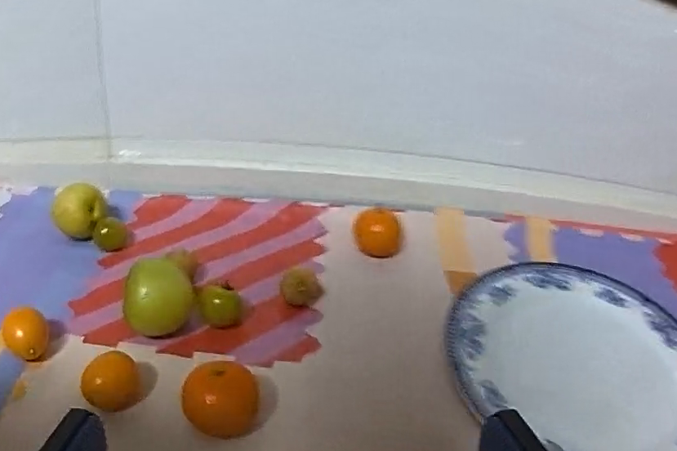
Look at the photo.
**Question:** To grasp the large green apple located at column 159, row 296, what opening width is needed? Answer in centimeters. Digits only.
**Answer:** 4.5

**Question:** Please compare the yellow-green apple located at column 79, row 211 and the large green apple located at column 159, row 296 and say which is nearer to the camera.
**Answer:** large green apple

**Question:** If I'm looking through this camera, how far away is the blue-rimmed white plate located at column 584, row 377? Answer in centimeters. Digits only.
**Answer:** 29.2

